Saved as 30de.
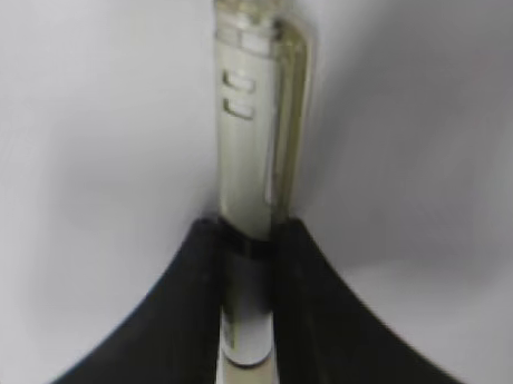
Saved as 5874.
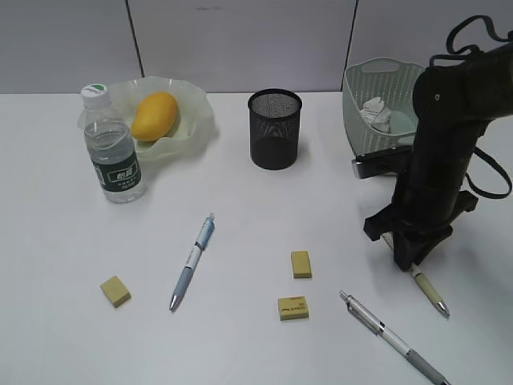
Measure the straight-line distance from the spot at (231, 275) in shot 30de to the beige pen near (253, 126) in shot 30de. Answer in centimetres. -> roughly 3.5 cm
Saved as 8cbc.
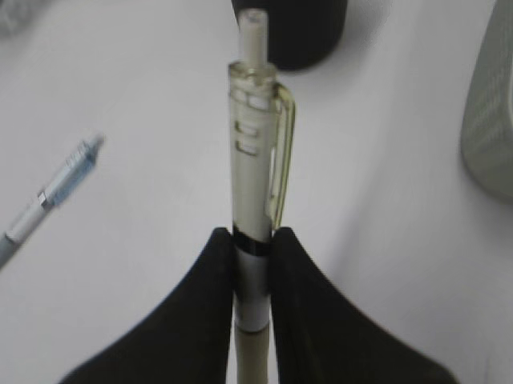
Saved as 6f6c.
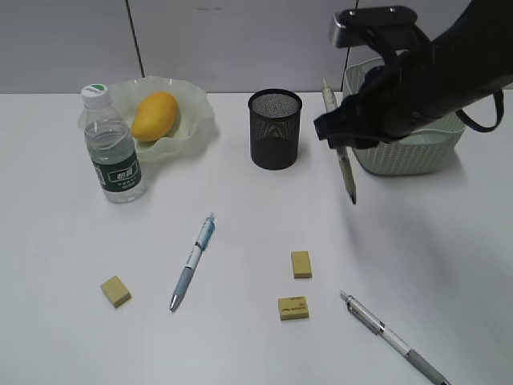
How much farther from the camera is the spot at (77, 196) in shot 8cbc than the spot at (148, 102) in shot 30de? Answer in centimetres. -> 18.6 cm
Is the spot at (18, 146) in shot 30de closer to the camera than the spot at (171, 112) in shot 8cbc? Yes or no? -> yes
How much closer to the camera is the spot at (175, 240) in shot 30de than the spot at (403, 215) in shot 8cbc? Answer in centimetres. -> 13.9 cm
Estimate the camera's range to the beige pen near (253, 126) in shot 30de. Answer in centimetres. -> roughly 9.7 cm
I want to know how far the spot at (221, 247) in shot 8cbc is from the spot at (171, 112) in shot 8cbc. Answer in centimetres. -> roughly 20.3 cm
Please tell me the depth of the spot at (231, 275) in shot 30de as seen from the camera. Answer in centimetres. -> roughly 11.6 cm
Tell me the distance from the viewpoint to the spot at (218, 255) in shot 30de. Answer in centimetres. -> roughly 10.3 cm
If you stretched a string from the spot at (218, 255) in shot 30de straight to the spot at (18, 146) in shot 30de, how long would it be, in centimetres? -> roughly 4.4 cm
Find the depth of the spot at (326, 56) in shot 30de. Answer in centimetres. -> roughly 9.3 cm
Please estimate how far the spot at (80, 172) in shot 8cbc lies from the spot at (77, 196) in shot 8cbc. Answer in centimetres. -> roughly 1.7 cm
